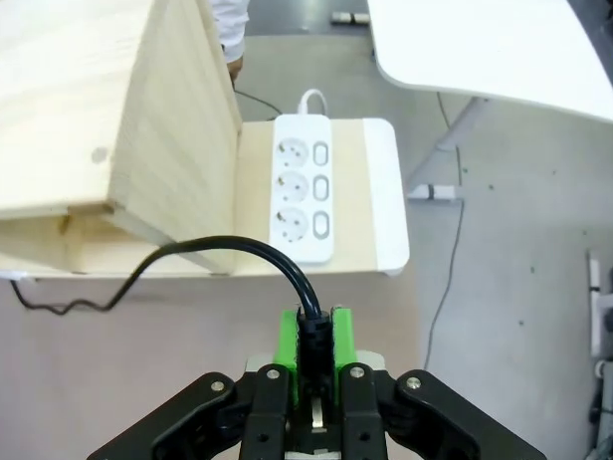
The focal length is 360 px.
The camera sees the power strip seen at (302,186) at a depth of 0.397 m.
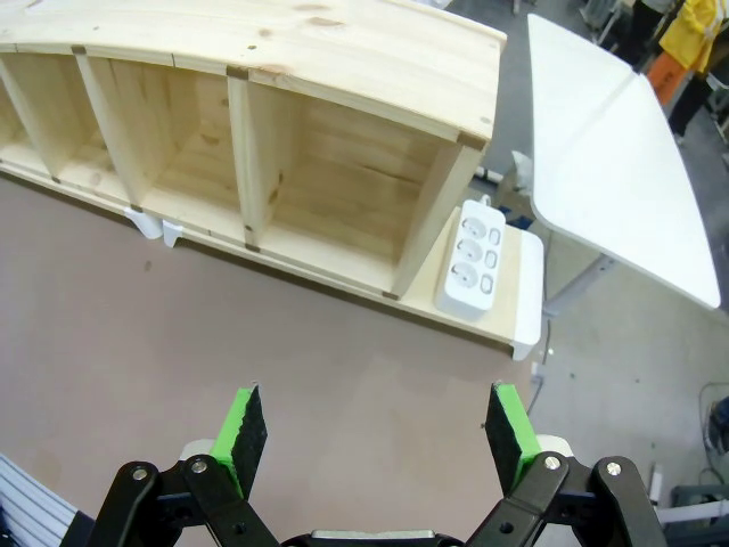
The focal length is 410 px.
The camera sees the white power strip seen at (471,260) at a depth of 0.541 m.
